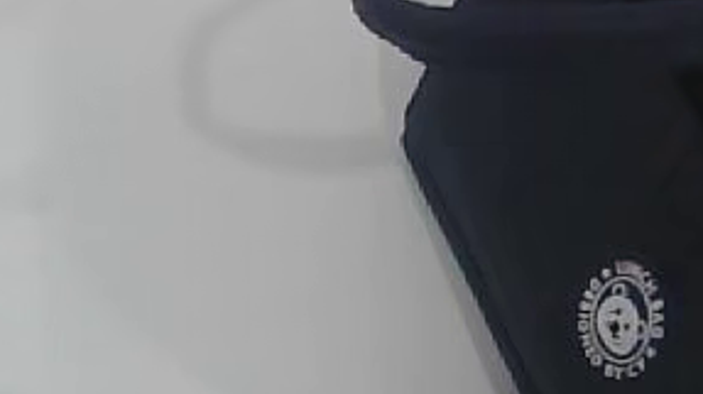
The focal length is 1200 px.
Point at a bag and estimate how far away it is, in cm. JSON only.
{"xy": [682, 138], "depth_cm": 30.5}
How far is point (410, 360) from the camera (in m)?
0.42
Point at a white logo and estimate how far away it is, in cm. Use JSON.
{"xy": [618, 312], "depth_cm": 34.1}
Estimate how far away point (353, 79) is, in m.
0.51
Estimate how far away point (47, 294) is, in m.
0.43
